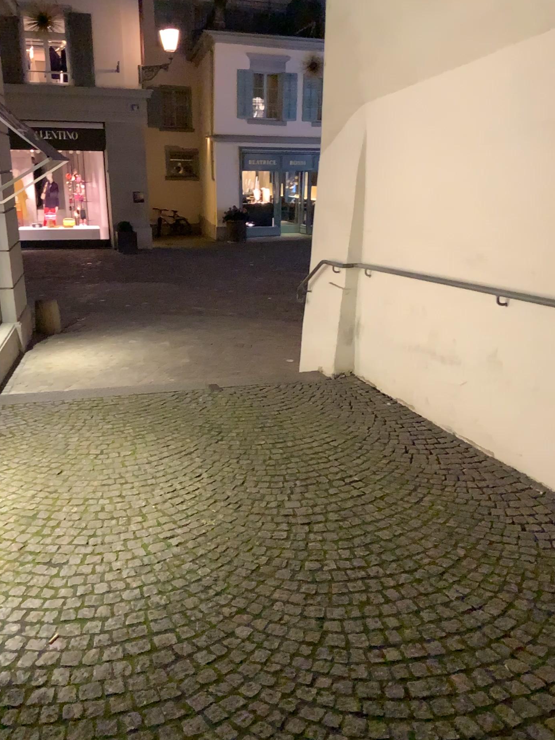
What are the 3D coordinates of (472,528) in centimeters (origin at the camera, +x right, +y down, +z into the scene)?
(79, 64, 256)

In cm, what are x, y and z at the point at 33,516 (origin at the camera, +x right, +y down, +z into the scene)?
(-103, 62, 265)

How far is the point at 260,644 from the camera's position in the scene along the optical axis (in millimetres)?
1886

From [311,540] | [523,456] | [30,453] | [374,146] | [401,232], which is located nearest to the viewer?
[311,540]

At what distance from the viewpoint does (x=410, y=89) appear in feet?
12.5

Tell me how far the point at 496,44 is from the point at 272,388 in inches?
100

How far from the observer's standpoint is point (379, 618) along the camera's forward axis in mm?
2018

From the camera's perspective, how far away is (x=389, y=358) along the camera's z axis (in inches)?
169

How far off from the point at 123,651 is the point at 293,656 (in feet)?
1.63

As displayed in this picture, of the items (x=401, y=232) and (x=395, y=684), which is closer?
(x=395, y=684)

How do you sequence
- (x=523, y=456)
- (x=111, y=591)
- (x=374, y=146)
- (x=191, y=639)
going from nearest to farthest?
(x=191, y=639) < (x=111, y=591) < (x=523, y=456) < (x=374, y=146)

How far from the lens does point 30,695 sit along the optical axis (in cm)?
167

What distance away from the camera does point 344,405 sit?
4.15 meters

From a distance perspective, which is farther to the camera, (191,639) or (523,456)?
(523,456)

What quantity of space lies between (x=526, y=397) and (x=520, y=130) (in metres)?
1.21

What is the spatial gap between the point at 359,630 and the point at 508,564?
0.68m

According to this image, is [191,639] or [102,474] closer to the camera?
[191,639]

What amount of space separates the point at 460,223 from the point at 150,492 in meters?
2.11

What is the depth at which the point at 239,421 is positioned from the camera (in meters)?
3.90

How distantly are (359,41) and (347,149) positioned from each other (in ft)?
2.36

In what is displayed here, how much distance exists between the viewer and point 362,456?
3328mm

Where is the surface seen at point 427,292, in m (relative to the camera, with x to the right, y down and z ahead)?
(0.90, -0.46, 3.76)

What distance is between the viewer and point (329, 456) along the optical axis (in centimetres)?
334
